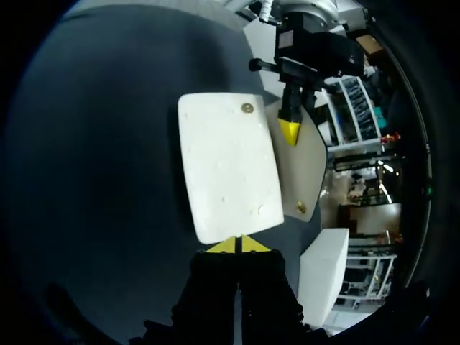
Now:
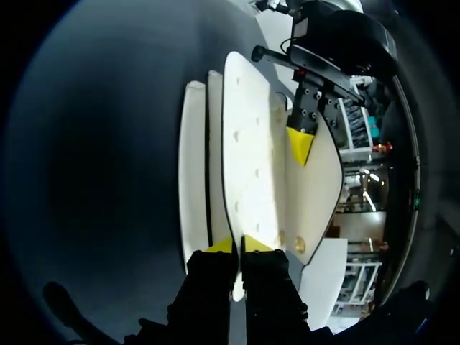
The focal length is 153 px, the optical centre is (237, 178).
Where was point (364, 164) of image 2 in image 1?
[376, 155]
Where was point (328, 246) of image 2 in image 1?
[330, 236]
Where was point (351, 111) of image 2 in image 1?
[357, 103]
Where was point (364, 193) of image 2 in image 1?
[380, 185]
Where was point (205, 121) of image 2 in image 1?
hidden
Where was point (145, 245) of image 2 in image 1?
[167, 216]
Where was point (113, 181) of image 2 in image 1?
[149, 182]
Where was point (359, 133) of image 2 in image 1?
[366, 125]
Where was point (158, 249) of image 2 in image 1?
[174, 219]
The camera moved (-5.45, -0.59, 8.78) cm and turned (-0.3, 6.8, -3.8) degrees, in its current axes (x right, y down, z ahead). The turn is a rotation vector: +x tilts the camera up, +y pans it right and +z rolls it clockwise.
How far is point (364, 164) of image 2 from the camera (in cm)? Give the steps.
Same point in image 1: (376, 155)
Lens distortion: too large to triangulate
Depth by eye ≈ 198.2 cm
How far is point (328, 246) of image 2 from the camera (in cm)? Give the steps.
Same point in image 1: (330, 236)
Lens distortion: too large to triangulate
Depth by eye ≈ 51.3 cm
